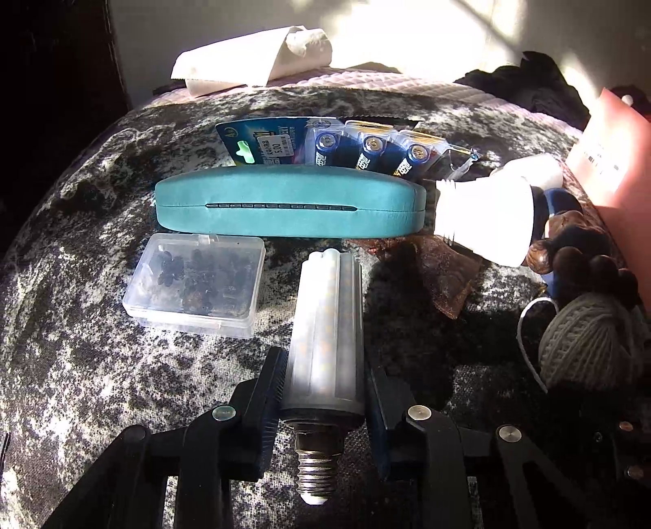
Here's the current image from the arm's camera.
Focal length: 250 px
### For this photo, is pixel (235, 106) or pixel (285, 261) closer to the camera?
Pixel (285, 261) is nearer.

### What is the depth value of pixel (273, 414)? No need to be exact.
That's 0.08 m.

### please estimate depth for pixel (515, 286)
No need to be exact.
About 0.16 m.

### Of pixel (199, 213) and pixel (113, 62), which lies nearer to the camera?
Pixel (199, 213), by the look of it.

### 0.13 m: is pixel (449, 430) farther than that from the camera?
No

